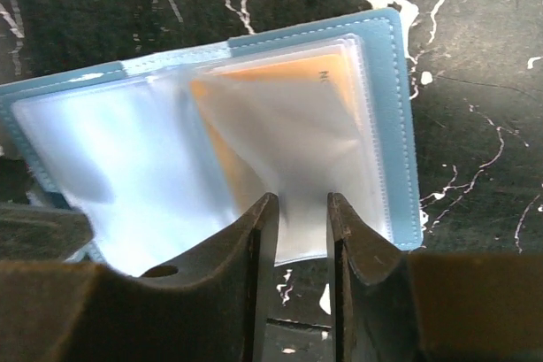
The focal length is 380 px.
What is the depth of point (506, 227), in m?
0.165
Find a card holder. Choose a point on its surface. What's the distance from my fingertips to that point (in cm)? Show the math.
Where the fingertips would meet: pixel (299, 201), depth ≈ 14.9 cm
Card holder: pixel (141, 145), depth ≈ 14.9 cm
Forward = object depth − fingertip depth = 14.9 − 14.9 = 0.0 cm
Right of the fingertips ≈ -6.2 cm
Down from the fingertips ≈ -2.2 cm
Distance = √(forward² + right² + down²) = √(0.0² + (-6.2)² + (-2.2)²) = 6.6 cm
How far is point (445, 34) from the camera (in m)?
0.128
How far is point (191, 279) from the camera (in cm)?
6.6
